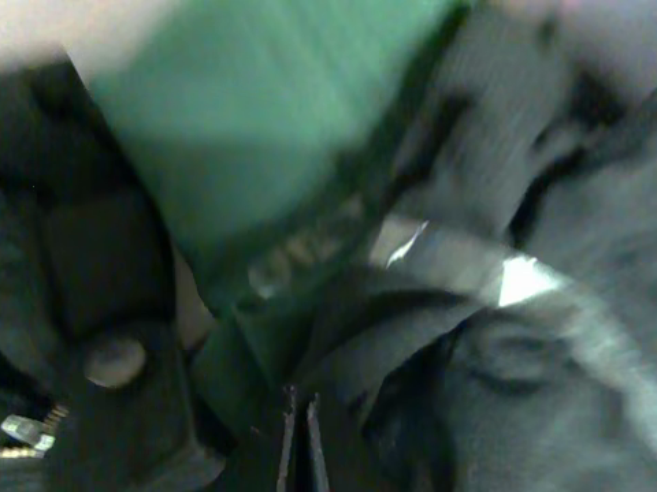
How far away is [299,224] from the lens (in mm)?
142

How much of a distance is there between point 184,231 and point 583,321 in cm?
13.0

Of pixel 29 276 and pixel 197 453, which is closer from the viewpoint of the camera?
pixel 197 453

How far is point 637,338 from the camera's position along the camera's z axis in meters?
0.147

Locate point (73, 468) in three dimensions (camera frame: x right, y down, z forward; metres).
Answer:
(-0.071, 0.062, 0.118)

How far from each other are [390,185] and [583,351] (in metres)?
0.079

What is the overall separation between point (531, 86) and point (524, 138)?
21 millimetres

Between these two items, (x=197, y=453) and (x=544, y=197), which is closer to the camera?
(x=197, y=453)

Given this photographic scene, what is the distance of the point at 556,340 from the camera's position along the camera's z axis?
0.462 feet

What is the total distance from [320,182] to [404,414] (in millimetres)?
75

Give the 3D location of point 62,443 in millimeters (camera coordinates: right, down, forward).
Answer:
(-77, 58, 122)

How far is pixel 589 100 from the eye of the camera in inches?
5.77

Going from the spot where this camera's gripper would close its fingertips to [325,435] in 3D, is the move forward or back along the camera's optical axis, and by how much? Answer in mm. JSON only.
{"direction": "back", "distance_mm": 27}

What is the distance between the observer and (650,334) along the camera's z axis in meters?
0.148

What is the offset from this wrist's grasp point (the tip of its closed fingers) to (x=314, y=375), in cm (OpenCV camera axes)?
(0.4, -0.1, 1.8)

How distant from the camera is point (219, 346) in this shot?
0.136 metres

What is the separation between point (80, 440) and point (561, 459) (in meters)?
0.142

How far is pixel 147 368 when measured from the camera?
131mm

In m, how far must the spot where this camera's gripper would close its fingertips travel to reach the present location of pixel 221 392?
0.046

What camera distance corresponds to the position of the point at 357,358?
113 millimetres

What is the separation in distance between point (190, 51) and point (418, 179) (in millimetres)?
83

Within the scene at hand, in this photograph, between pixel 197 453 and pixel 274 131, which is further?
pixel 274 131

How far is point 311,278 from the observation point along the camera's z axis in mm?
137

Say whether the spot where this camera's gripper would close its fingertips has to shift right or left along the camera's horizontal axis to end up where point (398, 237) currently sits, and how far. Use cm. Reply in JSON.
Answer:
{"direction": "right", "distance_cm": 2.7}

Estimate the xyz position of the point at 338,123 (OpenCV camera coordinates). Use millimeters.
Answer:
(3, -39, 143)
